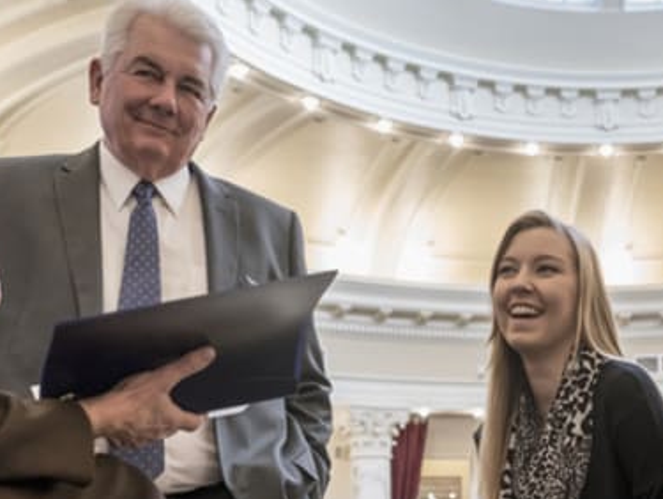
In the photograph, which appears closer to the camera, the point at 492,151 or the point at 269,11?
the point at 269,11

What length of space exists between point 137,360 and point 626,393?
1.16m

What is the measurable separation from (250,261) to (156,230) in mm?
216

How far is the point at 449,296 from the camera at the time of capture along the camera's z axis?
11.3 meters

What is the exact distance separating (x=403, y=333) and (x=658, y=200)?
12.5ft

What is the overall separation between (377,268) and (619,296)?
3.01 metres

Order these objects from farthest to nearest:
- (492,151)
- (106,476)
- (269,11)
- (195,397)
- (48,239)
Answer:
(492,151)
(269,11)
(48,239)
(195,397)
(106,476)

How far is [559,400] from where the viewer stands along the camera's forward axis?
2.16m

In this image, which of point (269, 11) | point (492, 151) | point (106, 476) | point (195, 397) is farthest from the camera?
point (492, 151)

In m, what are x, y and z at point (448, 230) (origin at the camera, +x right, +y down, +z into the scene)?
(1.53, -0.24, 12.33)

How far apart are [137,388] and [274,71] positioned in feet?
27.4

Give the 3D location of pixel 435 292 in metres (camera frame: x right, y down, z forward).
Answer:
(1.24, 0.51, 11.23)

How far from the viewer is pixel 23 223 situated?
205 centimetres

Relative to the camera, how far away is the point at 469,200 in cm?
1218

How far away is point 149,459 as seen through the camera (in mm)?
1895

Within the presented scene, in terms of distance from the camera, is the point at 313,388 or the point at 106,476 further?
the point at 313,388

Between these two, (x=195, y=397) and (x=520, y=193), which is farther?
(x=520, y=193)

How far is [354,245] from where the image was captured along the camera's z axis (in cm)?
1188

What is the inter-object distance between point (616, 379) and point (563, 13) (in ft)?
33.1

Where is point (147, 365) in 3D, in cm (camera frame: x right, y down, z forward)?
(-26, 17, 139)

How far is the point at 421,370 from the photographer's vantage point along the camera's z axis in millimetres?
11551

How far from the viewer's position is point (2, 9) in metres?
8.05

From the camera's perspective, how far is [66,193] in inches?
82.6
